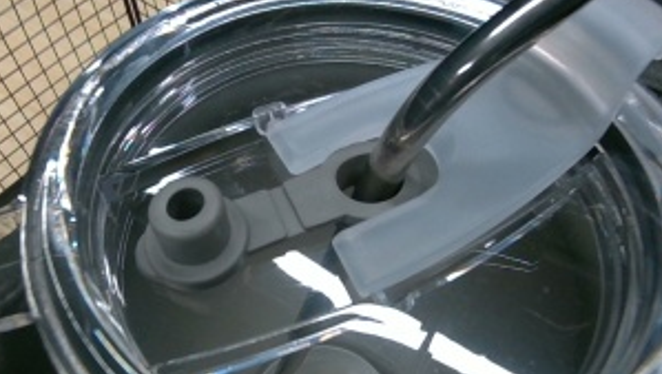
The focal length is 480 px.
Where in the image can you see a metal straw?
(494,40)

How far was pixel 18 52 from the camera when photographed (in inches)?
15.40

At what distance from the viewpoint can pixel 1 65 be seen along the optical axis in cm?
38.1

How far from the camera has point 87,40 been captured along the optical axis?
401mm

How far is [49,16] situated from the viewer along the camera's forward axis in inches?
16.58

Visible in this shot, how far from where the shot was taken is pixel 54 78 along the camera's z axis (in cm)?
37.7

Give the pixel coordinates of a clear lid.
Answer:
(384,240)
